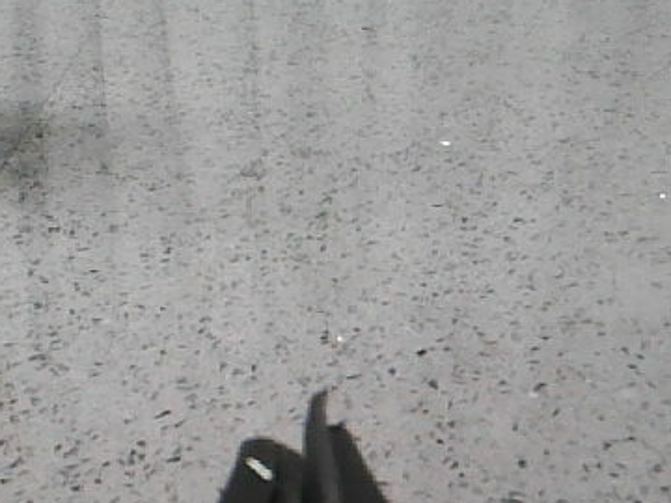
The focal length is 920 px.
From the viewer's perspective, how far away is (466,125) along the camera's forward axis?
0.32 m

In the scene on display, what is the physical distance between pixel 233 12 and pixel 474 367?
26.6 cm

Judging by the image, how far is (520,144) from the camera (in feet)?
1.01

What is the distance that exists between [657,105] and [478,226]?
0.345 feet

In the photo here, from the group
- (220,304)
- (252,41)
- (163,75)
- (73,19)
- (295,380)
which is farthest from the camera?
(73,19)

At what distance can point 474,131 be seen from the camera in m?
0.32

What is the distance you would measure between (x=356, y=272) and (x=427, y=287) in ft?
0.07

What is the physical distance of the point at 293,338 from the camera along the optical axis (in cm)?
22.6

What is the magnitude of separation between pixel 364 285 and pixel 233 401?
54 mm

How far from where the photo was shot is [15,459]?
19.3 centimetres

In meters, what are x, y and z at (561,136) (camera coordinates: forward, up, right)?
(0.313, 0.038, 0.075)

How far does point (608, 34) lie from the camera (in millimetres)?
389

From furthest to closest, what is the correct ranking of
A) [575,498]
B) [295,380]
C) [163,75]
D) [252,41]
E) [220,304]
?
[252,41] > [163,75] > [220,304] > [295,380] > [575,498]

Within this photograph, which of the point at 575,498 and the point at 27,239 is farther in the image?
the point at 27,239

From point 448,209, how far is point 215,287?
0.249ft

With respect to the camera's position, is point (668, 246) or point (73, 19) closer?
point (668, 246)

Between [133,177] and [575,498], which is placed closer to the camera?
[575,498]

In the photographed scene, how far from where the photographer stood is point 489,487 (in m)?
0.19

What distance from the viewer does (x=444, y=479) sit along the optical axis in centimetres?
18.8

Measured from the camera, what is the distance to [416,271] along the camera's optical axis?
25.0cm

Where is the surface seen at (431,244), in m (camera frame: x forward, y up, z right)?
(0.260, 0.002, 0.027)

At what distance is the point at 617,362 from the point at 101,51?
0.872ft

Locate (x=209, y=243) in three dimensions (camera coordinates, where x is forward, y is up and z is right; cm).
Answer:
(26.3, 0.2, -3.6)
